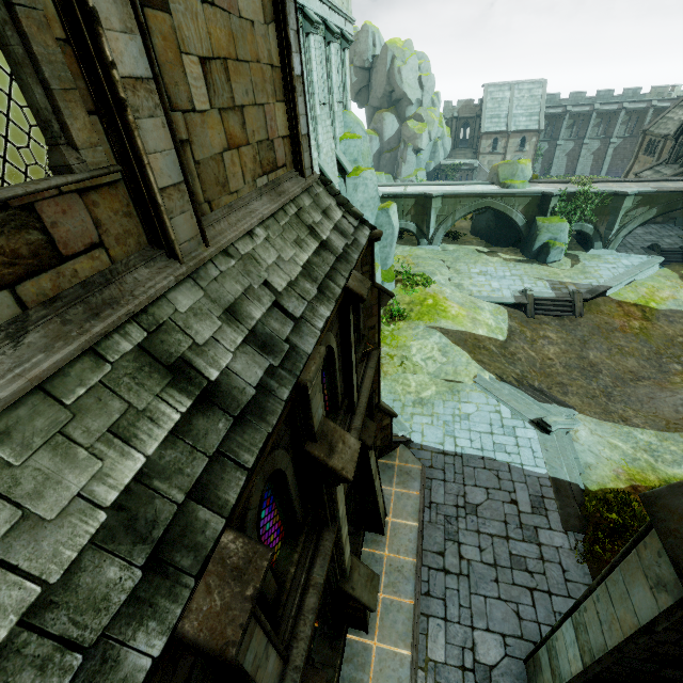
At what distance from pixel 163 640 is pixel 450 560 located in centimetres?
1104

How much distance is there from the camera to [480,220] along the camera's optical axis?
3281 cm

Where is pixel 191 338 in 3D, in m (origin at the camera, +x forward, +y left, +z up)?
(3.35, 1.47, 0.03)

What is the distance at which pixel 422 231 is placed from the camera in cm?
3156

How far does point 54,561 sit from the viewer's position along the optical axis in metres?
2.00

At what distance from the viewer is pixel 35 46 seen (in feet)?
7.64

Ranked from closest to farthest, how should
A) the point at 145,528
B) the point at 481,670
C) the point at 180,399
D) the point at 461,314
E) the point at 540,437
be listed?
the point at 145,528, the point at 180,399, the point at 481,670, the point at 540,437, the point at 461,314

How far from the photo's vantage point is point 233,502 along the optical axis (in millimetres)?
2842

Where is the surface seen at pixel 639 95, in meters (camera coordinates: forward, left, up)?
(52.19, -45.58, 37.59)

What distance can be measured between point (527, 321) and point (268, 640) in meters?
23.4

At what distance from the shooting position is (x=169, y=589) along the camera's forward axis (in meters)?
2.28

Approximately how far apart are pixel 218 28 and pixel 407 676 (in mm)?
13322

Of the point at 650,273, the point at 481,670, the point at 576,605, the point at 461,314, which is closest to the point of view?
the point at 576,605

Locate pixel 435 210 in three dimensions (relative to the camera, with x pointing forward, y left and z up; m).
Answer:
(30.27, -8.37, 11.59)

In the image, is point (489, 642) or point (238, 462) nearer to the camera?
point (238, 462)

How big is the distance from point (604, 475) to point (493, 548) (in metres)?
6.01

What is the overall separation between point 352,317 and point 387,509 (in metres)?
8.12

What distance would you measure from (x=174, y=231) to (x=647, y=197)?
35485 mm

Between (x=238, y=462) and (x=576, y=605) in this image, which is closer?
(x=238, y=462)

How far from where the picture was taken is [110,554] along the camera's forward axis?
2184 mm

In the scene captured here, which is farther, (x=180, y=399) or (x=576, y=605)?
(x=576, y=605)

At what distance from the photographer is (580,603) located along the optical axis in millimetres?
6340

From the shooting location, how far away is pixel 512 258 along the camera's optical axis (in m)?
29.2
